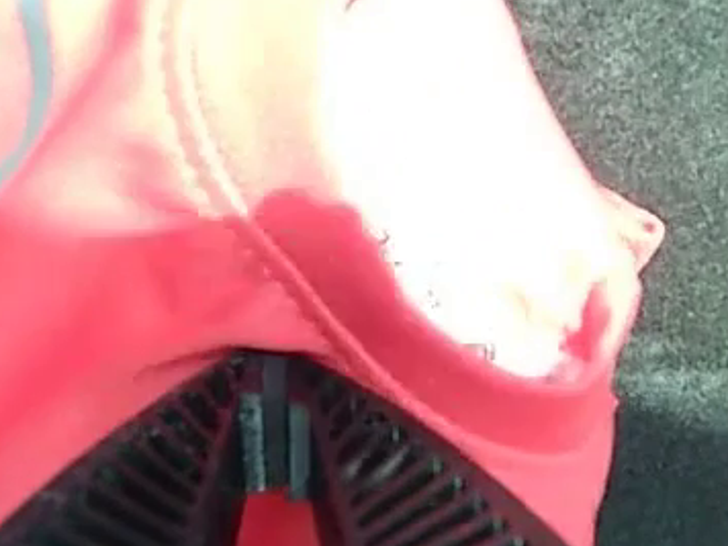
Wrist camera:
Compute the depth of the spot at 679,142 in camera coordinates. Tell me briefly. Looking through the camera, the spot at 679,142 is about 15.1 cm away.
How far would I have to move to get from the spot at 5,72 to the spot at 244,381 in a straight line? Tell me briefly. The Euclidean distance from the spot at 5,72 to the spot at 244,381 measures 5.6 cm.
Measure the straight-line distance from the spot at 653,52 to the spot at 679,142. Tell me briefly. Between the spot at 653,52 and the spot at 679,142, the distance is 1.5 cm.
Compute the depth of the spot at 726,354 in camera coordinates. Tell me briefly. In camera coordinates, the spot at 726,354 has a depth of 16.1 cm.
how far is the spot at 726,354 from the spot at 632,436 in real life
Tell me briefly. A string stretched from the spot at 632,436 to the spot at 726,354 would measure 2.1 cm.
